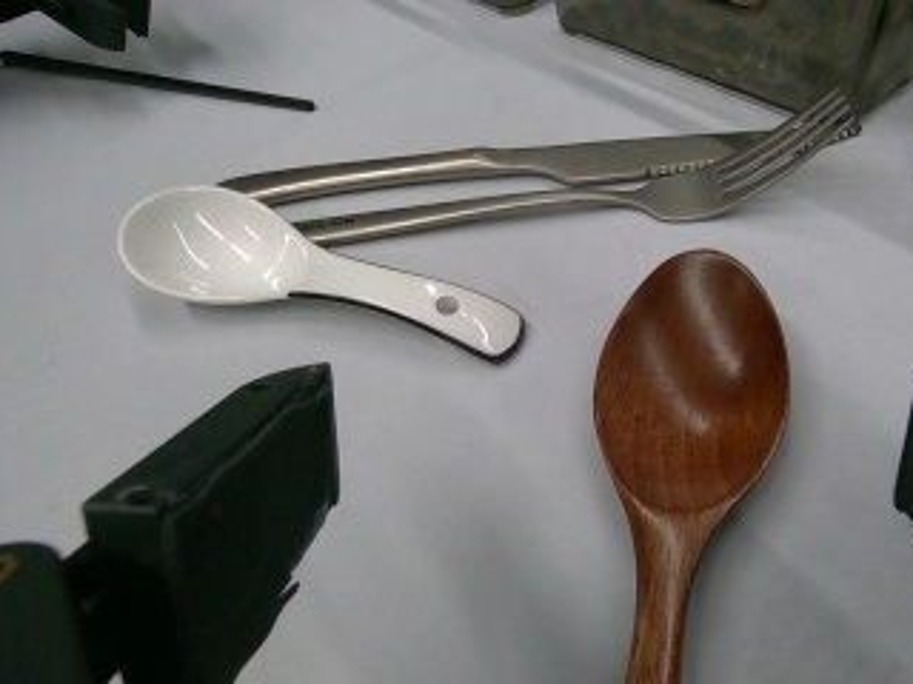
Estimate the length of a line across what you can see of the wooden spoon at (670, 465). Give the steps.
Real size ≈ 3.1 cm
Opposite edges: (609, 465), (766, 465)
Size in pixels = 766 - 609 = 157 px
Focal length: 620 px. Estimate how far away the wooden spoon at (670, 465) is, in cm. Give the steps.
Depth = focal length × real size / size in pixels = 620 × 3.1 / 157 = 12.2 cm
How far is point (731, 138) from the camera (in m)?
0.205
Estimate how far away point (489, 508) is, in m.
0.136
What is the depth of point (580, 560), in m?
0.125
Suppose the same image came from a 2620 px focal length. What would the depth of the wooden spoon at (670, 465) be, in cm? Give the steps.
Depth = focal length × real size / size in pixels = 2620 × 3.1 / 157 = 51.7 cm
